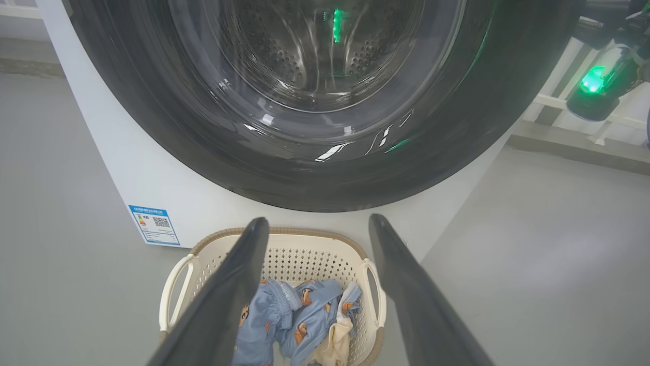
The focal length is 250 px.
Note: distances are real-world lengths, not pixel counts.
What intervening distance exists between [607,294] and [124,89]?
1055 millimetres

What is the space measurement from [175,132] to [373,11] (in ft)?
0.888

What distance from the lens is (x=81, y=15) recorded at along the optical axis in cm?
22.4

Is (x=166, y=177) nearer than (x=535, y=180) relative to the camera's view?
Yes

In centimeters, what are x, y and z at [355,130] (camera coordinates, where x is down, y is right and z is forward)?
(-7.3, 4.2, 35.2)

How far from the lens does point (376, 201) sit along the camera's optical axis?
366 millimetres

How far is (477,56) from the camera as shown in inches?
9.91

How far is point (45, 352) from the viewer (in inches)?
14.56

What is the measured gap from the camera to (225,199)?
0.423 m

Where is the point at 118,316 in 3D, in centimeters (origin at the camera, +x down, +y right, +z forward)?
(22.7, -35.2, 42.8)

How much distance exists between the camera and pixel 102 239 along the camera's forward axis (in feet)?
1.713

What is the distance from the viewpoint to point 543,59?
0.753 ft

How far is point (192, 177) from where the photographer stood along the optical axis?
391 mm

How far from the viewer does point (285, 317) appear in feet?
1.367

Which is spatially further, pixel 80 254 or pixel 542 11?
pixel 80 254

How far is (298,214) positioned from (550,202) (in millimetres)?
928

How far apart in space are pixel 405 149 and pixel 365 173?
5.9 cm

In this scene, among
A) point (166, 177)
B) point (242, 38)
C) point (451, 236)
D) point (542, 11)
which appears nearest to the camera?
point (542, 11)

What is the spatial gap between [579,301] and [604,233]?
1.197 feet

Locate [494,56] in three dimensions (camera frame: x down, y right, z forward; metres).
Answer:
(-0.125, 0.166, 0.244)

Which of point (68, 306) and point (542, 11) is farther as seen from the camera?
point (68, 306)

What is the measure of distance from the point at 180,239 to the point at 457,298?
1.904ft

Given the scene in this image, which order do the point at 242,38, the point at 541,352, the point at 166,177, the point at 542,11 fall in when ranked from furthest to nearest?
the point at 541,352 → the point at 166,177 → the point at 242,38 → the point at 542,11
